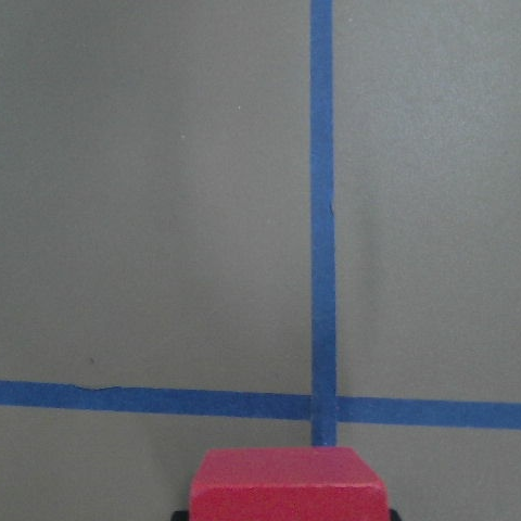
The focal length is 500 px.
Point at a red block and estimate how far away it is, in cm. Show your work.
Position in the image: (305, 483)
Edge pixels: (192, 484), (383, 484)
Size in pixels = 383 - 192 = 191 px
True size ~ 5.2 cm
Distance = focal length * true size / size in pixels = 500 * 5.2 / 191 = 13.6 cm
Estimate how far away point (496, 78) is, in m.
0.22
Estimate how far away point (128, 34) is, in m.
0.24
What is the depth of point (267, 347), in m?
0.21
